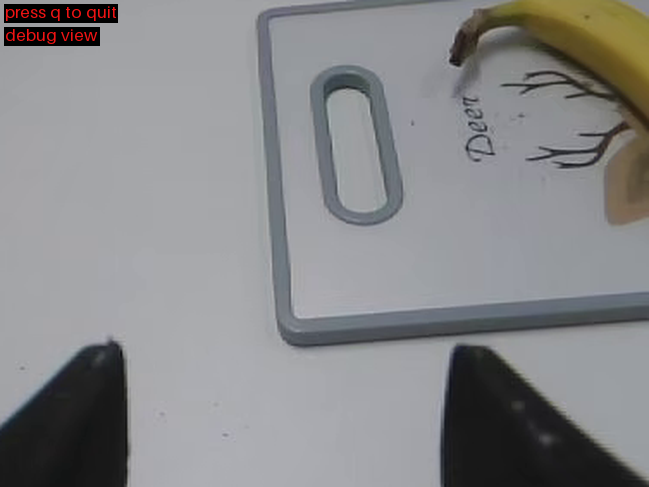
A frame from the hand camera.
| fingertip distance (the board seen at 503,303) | 280 mm. |
